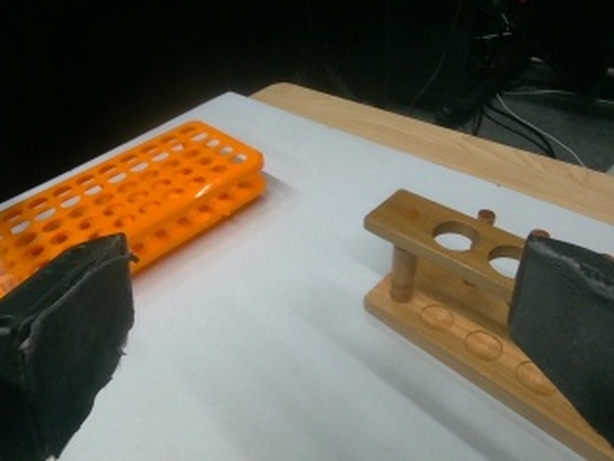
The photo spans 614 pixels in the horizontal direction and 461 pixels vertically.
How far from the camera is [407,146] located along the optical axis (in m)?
0.48

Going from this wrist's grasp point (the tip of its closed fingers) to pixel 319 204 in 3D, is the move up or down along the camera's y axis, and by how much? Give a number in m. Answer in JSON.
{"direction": "up", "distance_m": 0.030}

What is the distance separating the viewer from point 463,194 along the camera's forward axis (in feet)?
1.23

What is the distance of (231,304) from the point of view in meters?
0.31

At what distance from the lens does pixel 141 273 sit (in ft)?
1.12

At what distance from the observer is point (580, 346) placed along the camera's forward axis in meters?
0.07

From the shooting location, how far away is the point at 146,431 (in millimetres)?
242

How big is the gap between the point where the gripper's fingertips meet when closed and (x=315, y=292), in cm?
20.0

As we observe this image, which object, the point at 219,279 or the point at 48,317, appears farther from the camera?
the point at 219,279

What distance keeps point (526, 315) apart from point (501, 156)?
40.8 centimetres

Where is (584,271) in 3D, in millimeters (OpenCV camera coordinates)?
(47, 7, 74)

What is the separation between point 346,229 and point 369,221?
123 mm

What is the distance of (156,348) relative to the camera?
28.5 cm

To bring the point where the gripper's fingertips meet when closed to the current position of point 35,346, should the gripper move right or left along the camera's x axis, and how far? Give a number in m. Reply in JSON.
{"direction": "left", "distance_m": 0.039}

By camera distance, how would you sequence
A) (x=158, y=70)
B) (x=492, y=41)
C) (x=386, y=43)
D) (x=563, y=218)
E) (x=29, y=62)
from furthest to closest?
(x=492, y=41) → (x=386, y=43) → (x=158, y=70) → (x=29, y=62) → (x=563, y=218)

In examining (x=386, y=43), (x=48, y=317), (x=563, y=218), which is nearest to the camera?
(x=48, y=317)

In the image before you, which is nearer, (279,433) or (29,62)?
(279,433)

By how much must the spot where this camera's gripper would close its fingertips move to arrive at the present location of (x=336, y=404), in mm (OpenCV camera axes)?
(16, 95, 132)

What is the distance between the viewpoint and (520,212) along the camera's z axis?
1.158ft

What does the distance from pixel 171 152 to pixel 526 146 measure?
4.883ft

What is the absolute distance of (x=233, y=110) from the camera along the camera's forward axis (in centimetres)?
55.9

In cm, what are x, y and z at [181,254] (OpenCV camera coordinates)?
(-10.9, 2.1, 35.5)

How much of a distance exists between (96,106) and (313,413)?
1.06 meters

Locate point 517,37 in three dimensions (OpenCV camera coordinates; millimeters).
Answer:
(840, -776, 1727)

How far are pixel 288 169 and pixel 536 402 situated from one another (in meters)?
0.29

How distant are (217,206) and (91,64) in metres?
0.88

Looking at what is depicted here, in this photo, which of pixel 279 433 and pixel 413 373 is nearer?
pixel 279 433
